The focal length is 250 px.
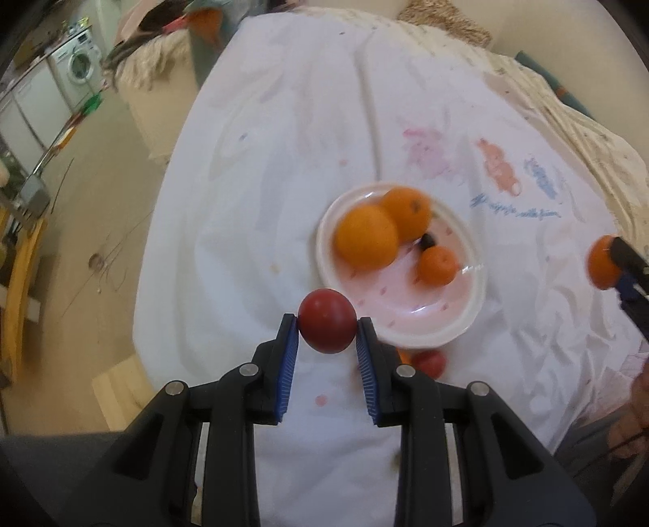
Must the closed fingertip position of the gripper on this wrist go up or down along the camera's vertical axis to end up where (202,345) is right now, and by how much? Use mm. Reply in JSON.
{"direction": "down", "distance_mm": 37}

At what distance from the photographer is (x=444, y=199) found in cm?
31.4

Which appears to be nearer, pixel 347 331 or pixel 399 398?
pixel 399 398

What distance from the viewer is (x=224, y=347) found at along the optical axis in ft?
0.612

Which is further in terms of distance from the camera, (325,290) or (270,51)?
(270,51)

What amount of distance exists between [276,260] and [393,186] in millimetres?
169

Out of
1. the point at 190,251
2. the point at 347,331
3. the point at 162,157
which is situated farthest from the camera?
the point at 162,157

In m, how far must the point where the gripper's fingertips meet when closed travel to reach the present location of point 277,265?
0.111

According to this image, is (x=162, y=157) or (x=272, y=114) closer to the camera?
(x=272, y=114)

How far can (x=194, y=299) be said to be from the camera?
0.199 meters

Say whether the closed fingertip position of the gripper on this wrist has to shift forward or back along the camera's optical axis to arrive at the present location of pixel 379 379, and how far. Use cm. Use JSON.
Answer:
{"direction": "back", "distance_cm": 5.8}

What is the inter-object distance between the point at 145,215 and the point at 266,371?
3.247 ft

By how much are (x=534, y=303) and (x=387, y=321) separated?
0.234 meters

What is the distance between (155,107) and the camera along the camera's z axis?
0.530 meters

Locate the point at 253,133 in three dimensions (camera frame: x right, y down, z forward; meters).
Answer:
(-0.091, -0.160, 0.275)

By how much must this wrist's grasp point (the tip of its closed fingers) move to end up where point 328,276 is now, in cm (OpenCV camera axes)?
(0.3, -2.0, 9.5)

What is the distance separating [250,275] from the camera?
0.709 ft

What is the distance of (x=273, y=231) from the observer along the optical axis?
242 millimetres

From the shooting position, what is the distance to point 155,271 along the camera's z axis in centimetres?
22.8

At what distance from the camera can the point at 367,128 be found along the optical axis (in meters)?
0.343

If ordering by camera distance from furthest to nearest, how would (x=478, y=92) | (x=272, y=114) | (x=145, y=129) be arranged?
(x=145, y=129)
(x=478, y=92)
(x=272, y=114)

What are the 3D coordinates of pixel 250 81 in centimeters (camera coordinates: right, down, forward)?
(-11.6, -27.6, 29.9)

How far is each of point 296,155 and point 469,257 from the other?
0.251 metres

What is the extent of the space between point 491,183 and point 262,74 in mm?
420

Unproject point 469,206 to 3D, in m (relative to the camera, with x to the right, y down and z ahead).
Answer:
(0.208, -0.079, 0.316)

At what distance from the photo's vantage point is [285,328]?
0.335 feet

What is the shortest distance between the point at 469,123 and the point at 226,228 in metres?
0.514
